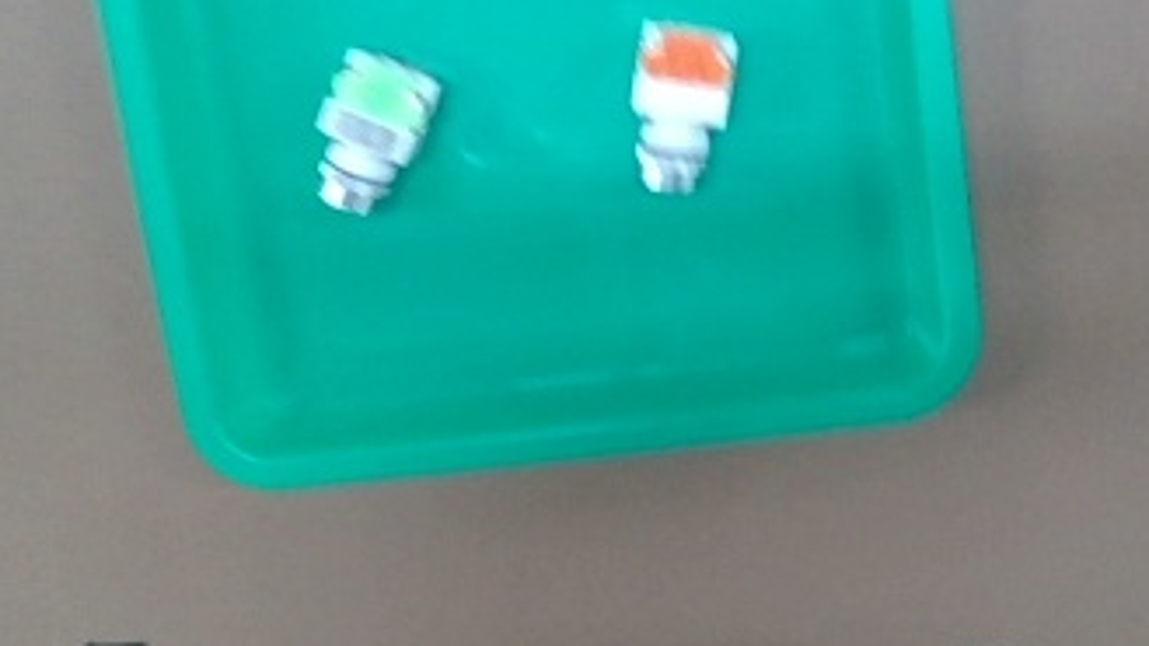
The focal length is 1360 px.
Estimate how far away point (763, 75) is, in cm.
55.5
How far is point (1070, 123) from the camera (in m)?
0.55
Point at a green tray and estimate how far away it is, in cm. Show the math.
Location: (529, 309)
Edges: (136, 193), (951, 71)
Apparent span = √((951 - 136)² + (193 - 71)²) = 824 px
Physical span ≈ 33.0 cm
Depth = focal length × physical span / apparent span = 1360 × 33.0 / 824 = 54.5 cm
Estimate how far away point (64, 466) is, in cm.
60.1
